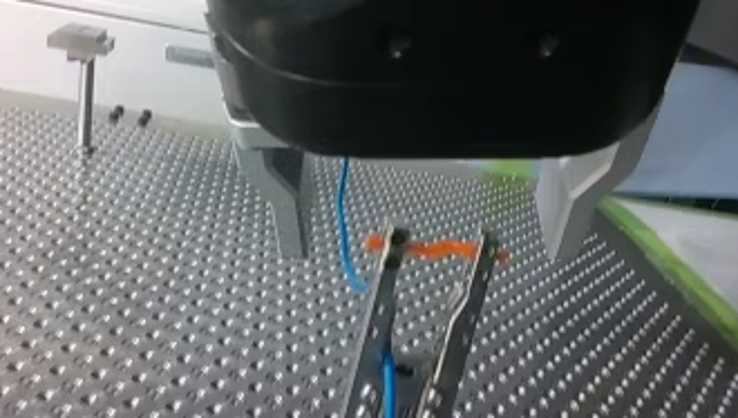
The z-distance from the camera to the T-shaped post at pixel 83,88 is 0.62 m.
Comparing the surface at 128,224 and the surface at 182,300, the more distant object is the surface at 128,224.
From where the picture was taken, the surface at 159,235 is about 0.51 m away.
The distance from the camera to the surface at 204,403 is 0.35 m.
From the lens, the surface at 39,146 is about 0.62 m away.
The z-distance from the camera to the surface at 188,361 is 0.38 m.
